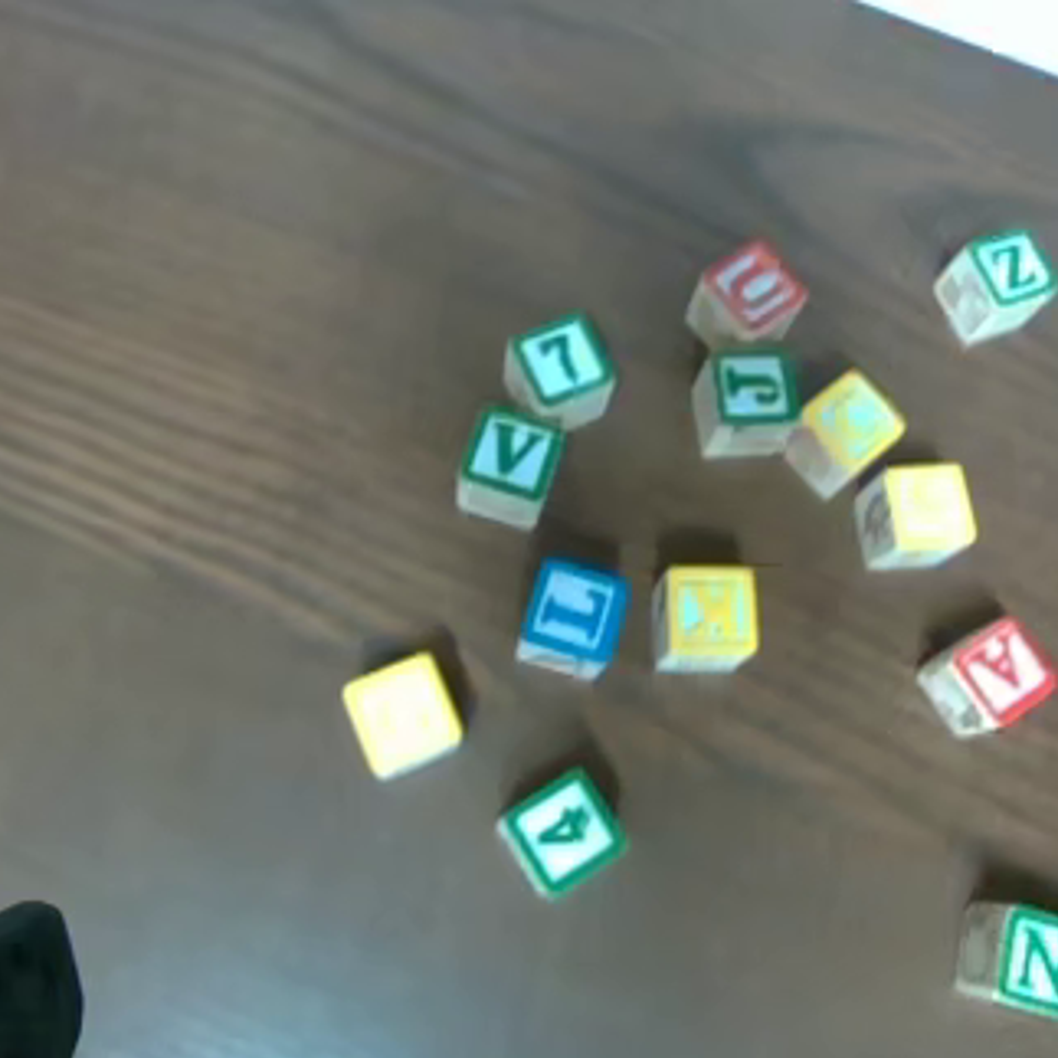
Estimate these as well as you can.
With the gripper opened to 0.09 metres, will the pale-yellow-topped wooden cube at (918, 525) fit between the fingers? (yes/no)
Yes
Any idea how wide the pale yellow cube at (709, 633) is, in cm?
My estimate is 3.4 centimetres.
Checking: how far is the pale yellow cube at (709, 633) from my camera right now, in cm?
Its depth is about 35.9 centimetres.
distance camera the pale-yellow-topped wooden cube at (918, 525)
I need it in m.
Its depth is about 0.379 metres.
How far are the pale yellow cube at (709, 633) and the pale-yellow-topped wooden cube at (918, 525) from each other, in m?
About 0.088 metres, straight-line.
